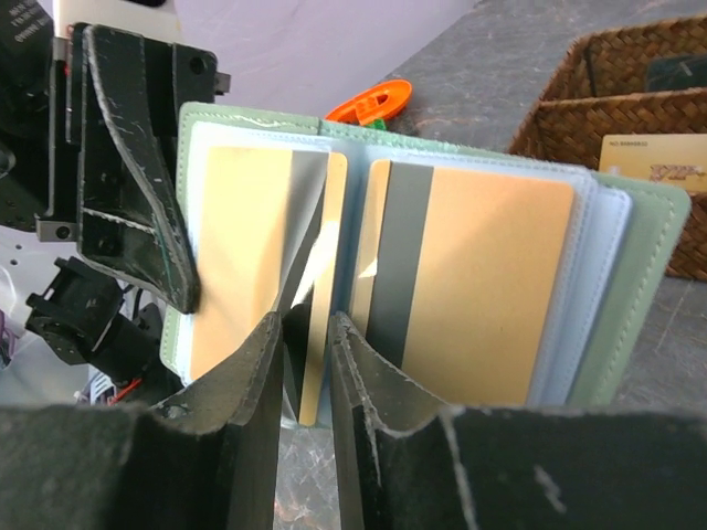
(1) When you look at this photo, can you tell me which of the two, the spot at pixel (64, 313) or the spot at pixel (512, 265), is positioned farther away from the camera that took it?
A) the spot at pixel (64, 313)
B) the spot at pixel (512, 265)
Solution: A
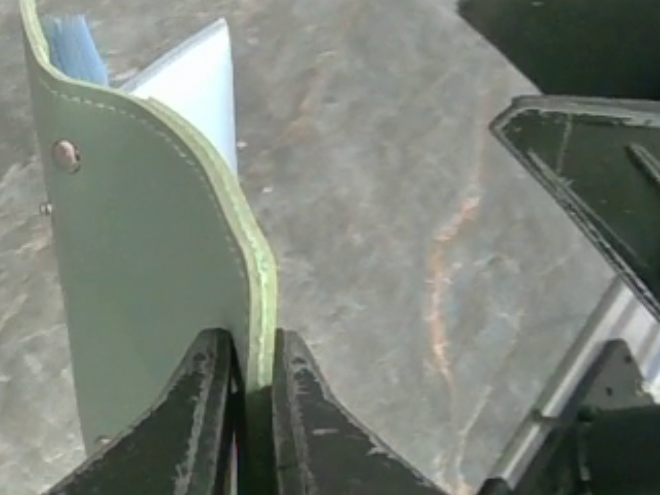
(2) When you look at this photo, can you tell me which of the two, the spot at pixel (380, 120) or the spot at pixel (533, 240), is positioned farther away from the camera that took it?
A) the spot at pixel (533, 240)
B) the spot at pixel (380, 120)
Solution: A
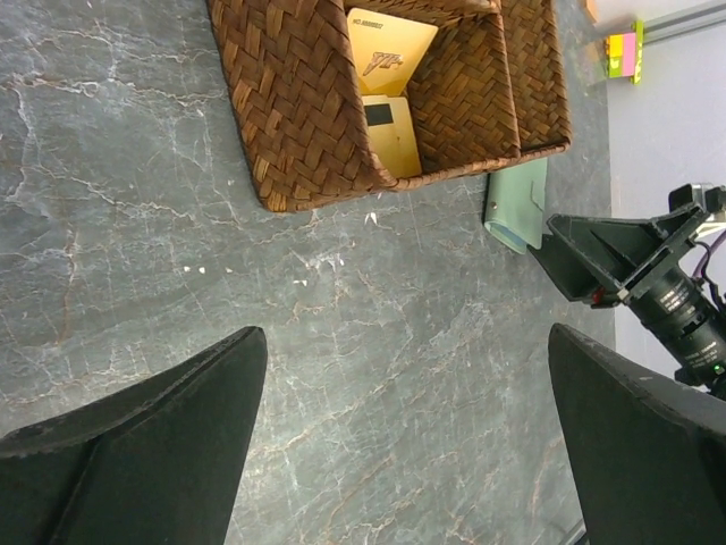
(3) When you look at this photo, can you tell me which of the two, the spot at pixel (174, 291) or the spot at pixel (226, 475), is positioned farther away from the camera that took it?
A) the spot at pixel (174, 291)
B) the spot at pixel (226, 475)
Solution: A
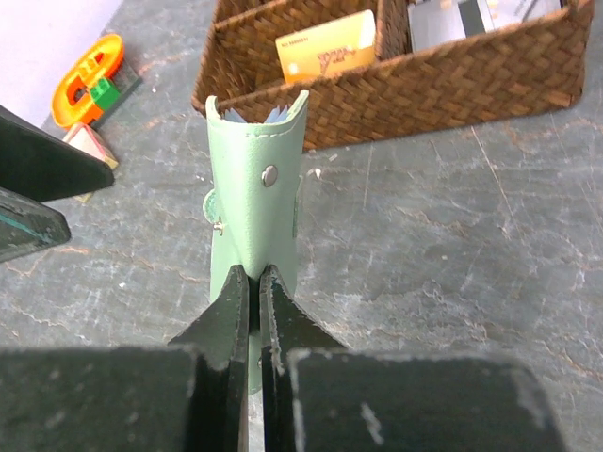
(4) When you look at this photo, can you tell me which of the two, the spot at pixel (267, 169) or the spot at pixel (427, 397), is positioned farther away from the camera that took it?
A) the spot at pixel (267, 169)
B) the spot at pixel (427, 397)
Solution: A
